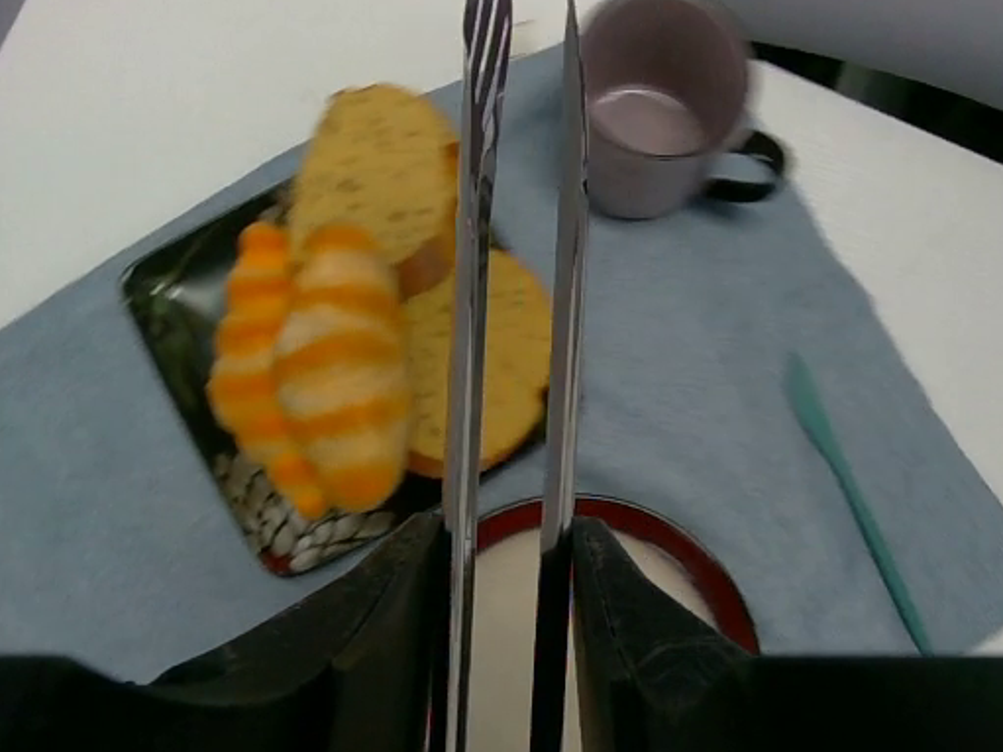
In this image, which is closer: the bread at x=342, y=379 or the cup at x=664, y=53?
Of the two, the bread at x=342, y=379 and the cup at x=664, y=53, the one nearest the camera is the bread.
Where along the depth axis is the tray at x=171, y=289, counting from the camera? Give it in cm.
The estimated depth of the tray at x=171, y=289 from the camera is 40.6 cm.
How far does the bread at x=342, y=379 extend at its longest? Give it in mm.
The longest visible dimension of the bread at x=342, y=379 is 127 mm.
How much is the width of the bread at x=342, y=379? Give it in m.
The width of the bread at x=342, y=379 is 0.058 m.
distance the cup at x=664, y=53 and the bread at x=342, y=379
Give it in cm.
The vector from the cup at x=664, y=53 to the bread at x=342, y=379 has a length of 23.3 cm.
